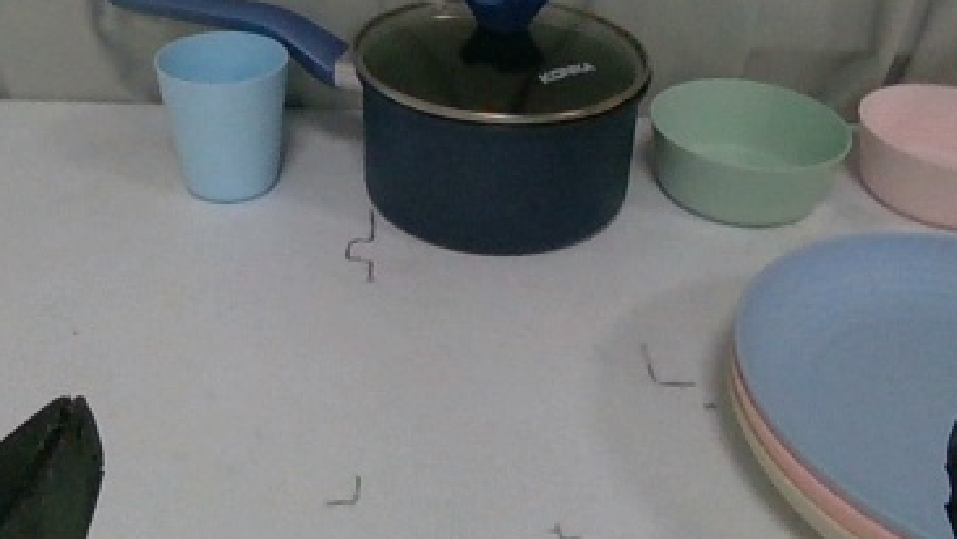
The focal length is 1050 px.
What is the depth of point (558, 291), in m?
0.554
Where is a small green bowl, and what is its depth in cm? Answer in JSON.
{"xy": [736, 171], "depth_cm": 58.7}
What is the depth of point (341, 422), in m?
0.465
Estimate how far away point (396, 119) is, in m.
0.557
